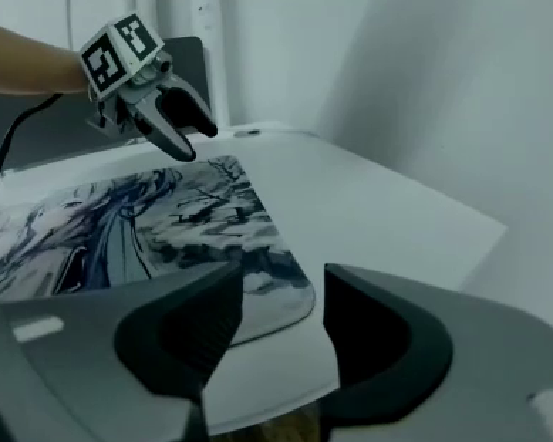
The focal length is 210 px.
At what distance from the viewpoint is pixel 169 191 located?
277 millimetres

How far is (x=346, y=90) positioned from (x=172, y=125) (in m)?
0.330

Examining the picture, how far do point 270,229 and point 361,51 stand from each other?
34.4cm

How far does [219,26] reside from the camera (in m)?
0.390

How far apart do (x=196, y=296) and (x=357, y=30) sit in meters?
0.440

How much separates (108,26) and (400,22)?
0.381 metres

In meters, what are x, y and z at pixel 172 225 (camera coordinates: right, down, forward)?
(-0.109, 0.008, 0.219)

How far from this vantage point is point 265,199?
0.832ft

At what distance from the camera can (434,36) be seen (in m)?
0.170

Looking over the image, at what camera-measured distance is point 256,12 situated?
432mm

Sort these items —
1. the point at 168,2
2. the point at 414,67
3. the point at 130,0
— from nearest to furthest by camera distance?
the point at 414,67 < the point at 130,0 < the point at 168,2

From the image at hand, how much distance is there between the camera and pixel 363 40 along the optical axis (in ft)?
0.879

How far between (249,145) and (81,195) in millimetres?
310

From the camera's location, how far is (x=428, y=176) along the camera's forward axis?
0.274 meters

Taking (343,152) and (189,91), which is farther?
(343,152)

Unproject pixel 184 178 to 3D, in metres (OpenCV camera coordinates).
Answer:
(-0.141, -0.060, 0.308)

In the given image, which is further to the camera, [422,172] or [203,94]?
[203,94]

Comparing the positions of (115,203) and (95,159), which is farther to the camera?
(95,159)

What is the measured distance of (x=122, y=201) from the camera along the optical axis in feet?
0.831

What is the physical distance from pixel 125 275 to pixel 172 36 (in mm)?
624

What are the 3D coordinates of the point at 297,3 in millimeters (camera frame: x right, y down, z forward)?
(54, -528, 351)

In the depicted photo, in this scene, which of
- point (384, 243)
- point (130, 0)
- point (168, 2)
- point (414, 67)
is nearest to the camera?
point (384, 243)

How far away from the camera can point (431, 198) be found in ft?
0.711
